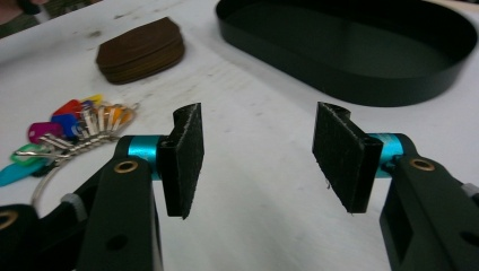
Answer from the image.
the brown leather pouch at pixel (147, 50), width
In inches, please.
Answer:
3.9 inches, roughly.
Please report the distance between the lens and the black oval tray at pixel (377, 51). In inches, please.
Answer:
10.1 inches, roughly.
Tell me how far into the scene the brown leather pouch at pixel (147, 50) sits, measured from the camera. In inches, please.
Answer:
Somewhere near 10.9 inches.
